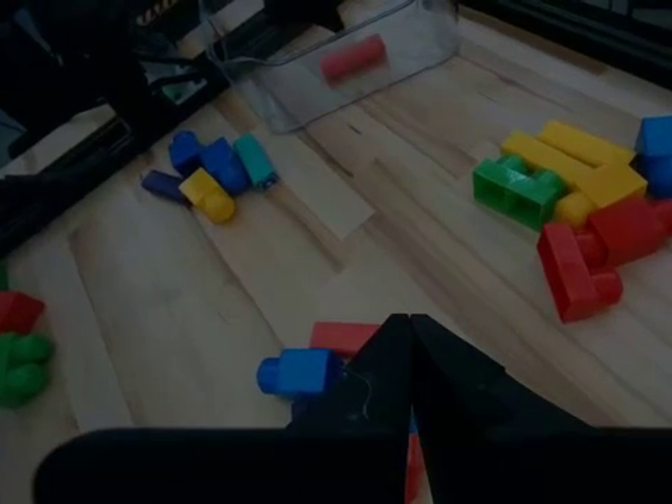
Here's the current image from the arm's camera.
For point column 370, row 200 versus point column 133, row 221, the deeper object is point column 133, row 221.
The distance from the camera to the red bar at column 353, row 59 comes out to 502 mm.
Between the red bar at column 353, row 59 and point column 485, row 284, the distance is 301 mm.
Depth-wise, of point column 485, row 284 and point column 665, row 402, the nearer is point column 665, row 402.
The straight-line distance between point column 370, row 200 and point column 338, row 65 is 188 mm.
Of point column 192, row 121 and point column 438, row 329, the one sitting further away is point column 192, row 121.
